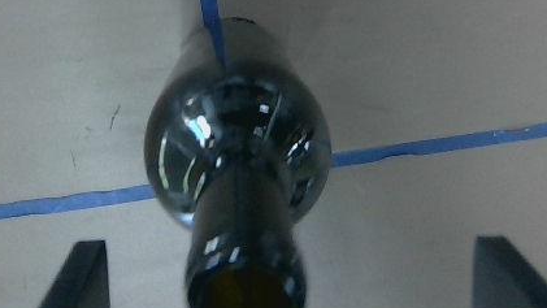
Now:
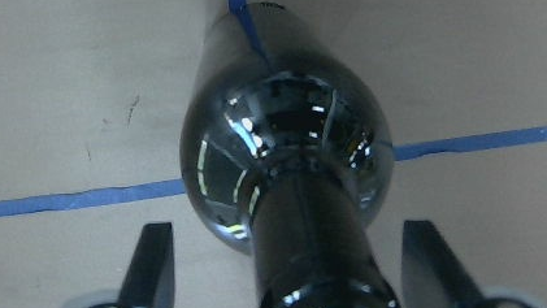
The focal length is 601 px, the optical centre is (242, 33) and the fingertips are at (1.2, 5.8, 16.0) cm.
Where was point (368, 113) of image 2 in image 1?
[308, 114]
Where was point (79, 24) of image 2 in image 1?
[65, 38]
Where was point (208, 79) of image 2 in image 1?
[170, 84]
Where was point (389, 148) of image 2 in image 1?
[326, 146]
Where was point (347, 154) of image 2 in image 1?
[286, 148]
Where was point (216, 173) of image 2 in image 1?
[174, 166]
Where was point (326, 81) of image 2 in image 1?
[273, 85]
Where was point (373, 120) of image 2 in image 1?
[313, 119]
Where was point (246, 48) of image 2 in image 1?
[208, 57]
